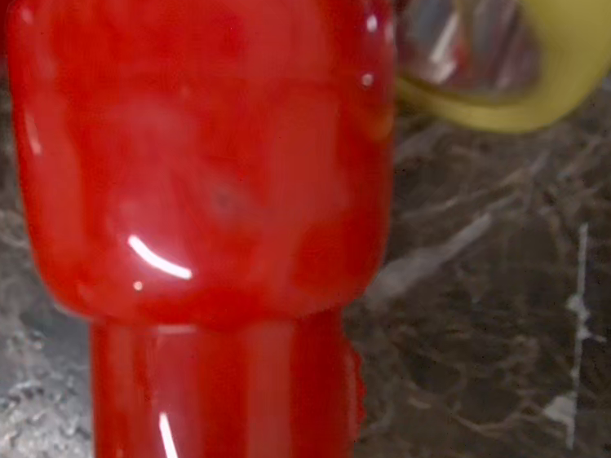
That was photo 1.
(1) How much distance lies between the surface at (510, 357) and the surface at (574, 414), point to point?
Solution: 0.5 inches
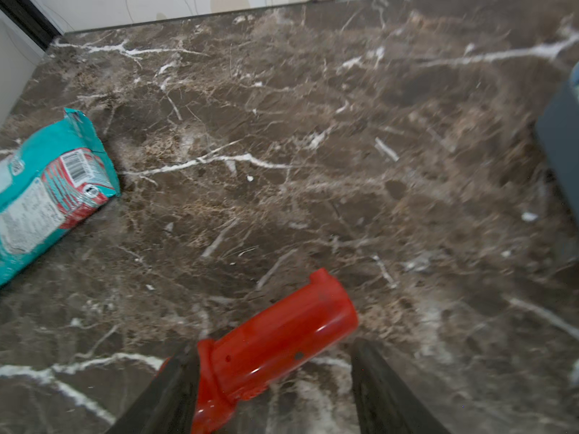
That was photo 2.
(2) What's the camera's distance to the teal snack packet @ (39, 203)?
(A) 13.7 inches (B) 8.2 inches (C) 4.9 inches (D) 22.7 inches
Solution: B
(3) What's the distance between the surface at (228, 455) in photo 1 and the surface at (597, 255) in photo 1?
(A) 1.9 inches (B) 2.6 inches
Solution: B
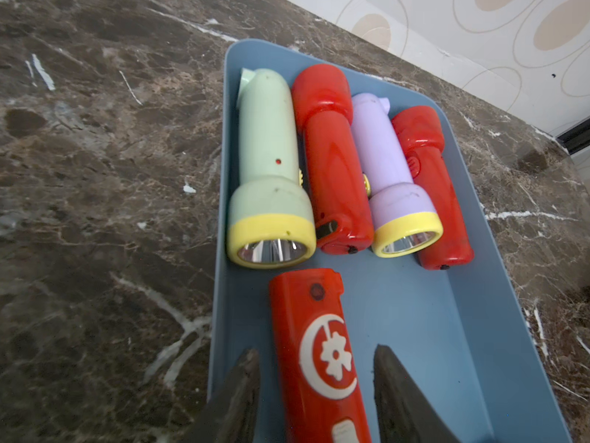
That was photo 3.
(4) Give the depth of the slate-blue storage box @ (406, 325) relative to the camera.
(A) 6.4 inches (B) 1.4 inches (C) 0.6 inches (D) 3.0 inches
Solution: A
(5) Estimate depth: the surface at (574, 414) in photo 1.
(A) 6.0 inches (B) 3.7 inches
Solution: B
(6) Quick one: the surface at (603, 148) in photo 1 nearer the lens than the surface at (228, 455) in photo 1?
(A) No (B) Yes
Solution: A
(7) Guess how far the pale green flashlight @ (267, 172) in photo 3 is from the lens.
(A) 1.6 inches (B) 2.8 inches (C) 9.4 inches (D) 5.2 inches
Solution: D
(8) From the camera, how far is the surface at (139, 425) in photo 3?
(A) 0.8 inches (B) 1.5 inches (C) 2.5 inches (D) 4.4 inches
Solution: D
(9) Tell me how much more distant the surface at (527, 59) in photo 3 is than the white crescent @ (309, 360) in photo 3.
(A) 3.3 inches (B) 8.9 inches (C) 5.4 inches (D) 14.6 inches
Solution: B
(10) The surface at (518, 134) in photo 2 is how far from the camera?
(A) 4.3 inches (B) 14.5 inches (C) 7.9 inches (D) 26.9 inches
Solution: C
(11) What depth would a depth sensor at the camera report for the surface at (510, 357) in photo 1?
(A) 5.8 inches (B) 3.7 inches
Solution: B
